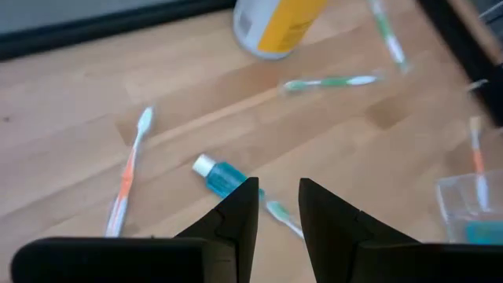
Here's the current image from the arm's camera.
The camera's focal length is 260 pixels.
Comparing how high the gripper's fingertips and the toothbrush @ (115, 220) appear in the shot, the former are higher.
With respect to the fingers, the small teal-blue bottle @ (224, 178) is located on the left.
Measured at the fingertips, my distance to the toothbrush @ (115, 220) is 23 cm.
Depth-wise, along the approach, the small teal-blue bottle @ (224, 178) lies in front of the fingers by 17 cm.
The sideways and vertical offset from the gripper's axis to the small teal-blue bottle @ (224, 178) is 5 cm left and 8 cm down.
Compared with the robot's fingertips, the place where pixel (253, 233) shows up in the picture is lower.
